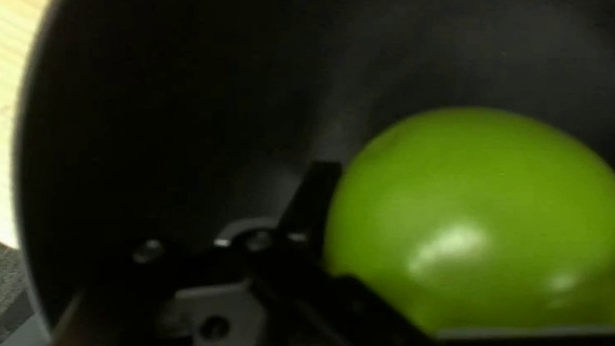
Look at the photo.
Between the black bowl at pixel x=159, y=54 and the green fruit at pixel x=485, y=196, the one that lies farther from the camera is the black bowl.
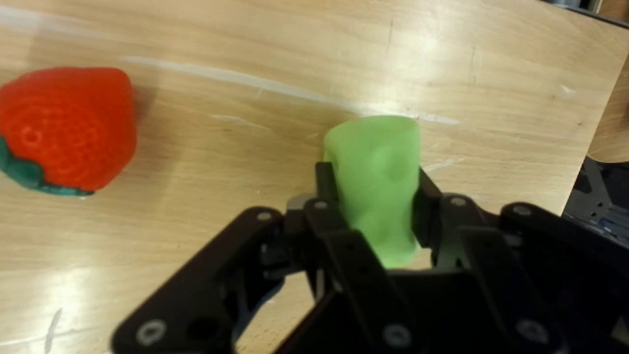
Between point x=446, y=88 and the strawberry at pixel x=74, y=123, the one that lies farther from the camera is point x=446, y=88.
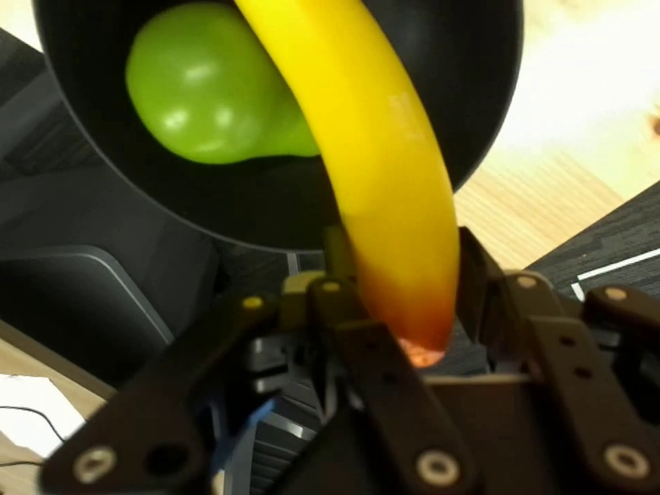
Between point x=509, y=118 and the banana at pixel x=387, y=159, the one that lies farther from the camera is point x=509, y=118.
